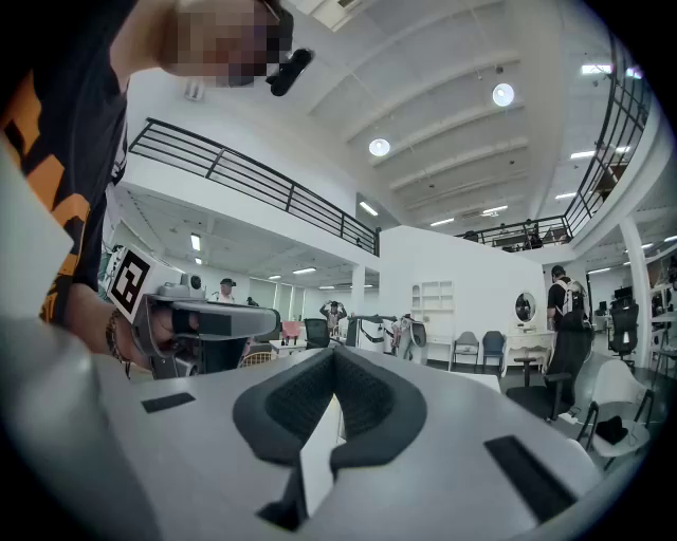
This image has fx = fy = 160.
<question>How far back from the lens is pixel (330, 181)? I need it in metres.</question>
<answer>3.59 metres.</answer>
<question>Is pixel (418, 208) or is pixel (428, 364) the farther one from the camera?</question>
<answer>Pixel (418, 208).</answer>
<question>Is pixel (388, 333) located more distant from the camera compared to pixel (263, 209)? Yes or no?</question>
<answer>Yes.</answer>
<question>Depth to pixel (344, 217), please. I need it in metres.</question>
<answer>3.82 metres.</answer>
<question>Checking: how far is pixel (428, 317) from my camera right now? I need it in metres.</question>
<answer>3.04 metres.</answer>
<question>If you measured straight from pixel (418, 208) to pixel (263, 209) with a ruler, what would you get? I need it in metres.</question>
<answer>5.38 metres.</answer>
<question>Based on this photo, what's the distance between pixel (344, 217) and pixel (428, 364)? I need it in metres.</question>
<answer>3.85 metres.</answer>
